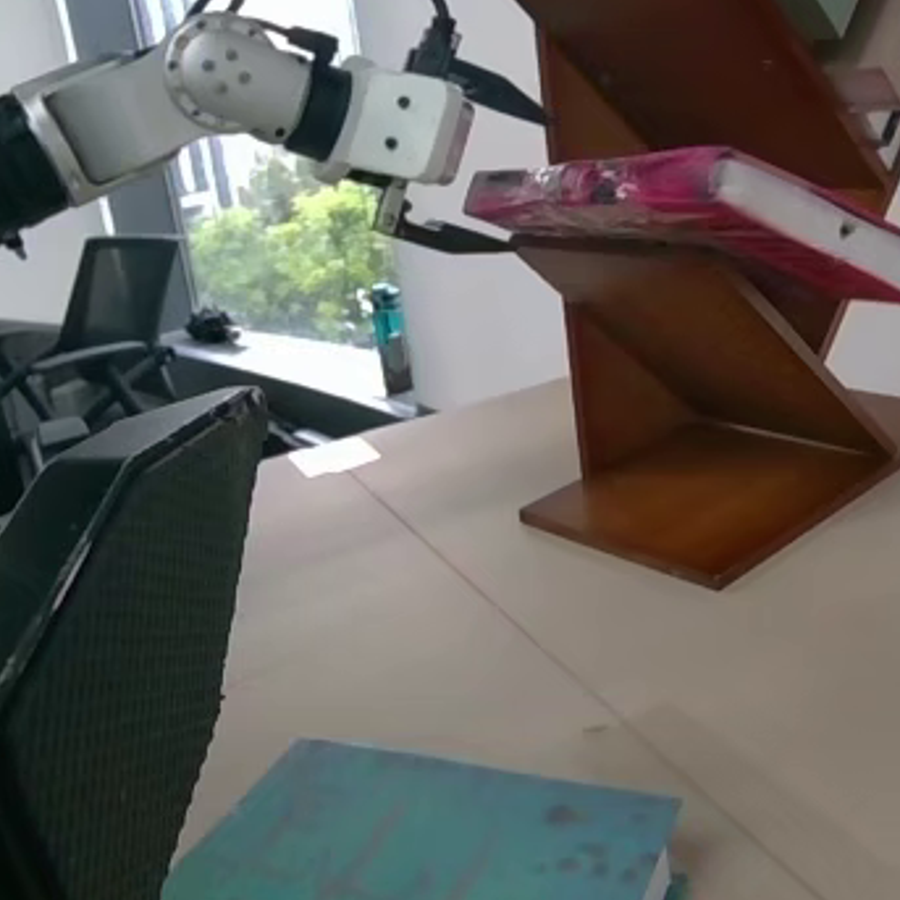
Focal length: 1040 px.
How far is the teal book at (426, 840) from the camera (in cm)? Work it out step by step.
Actual size ≈ 16.4 cm
Edge pixels: (203, 840), (667, 840)
Size in the image = 667 - 203 = 464 px
Depth = focal length · actual size / size in the image = 1040 · 16.4 / 464 = 36.8 cm
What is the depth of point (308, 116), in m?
0.49
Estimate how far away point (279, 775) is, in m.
0.39
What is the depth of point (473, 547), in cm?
63.1
